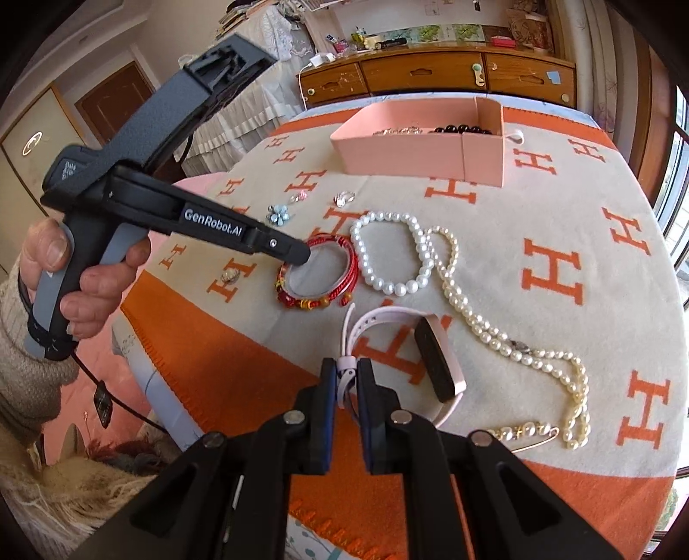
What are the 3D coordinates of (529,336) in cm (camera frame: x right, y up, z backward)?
(10.3, -2.2, -12.0)

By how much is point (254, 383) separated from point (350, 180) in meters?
0.217

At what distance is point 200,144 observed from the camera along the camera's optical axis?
1.454 meters

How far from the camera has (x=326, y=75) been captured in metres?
0.849

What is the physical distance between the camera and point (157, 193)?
7.9 centimetres

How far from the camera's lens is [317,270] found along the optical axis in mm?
202

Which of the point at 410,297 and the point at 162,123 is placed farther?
the point at 410,297

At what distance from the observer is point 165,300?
0.874 ft

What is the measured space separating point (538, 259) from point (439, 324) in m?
0.095

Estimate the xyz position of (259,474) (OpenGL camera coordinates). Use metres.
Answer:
(-0.021, -0.044, -0.052)

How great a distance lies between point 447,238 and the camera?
17.7 cm

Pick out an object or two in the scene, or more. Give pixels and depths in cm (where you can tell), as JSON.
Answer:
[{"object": "pink smartwatch", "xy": [435, 366], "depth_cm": 11.9}, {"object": "wooden dresser", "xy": [431, 73]}]

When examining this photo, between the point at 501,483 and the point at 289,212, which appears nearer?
the point at 501,483

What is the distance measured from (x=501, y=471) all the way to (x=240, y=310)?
20.6cm

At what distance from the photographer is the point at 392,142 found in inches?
8.20

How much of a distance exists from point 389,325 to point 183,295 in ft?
0.754

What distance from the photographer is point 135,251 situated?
10.2cm

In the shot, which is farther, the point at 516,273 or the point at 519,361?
the point at 516,273
